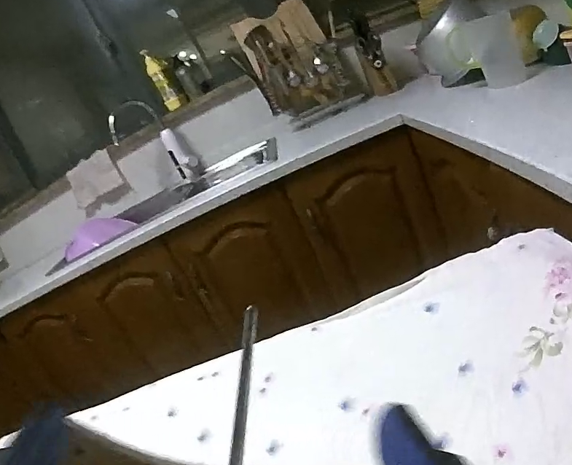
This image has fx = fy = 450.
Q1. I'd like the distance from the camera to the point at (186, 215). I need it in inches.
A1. ~45.4 inches

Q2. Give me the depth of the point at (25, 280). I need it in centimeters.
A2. ~144.8 centimeters

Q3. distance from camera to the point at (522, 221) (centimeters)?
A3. ~61.1 centimeters

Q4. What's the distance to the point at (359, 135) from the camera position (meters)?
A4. ~1.113 meters

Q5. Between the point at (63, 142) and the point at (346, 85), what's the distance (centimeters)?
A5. ~121.3 centimeters

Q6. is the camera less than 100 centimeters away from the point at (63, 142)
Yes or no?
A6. no

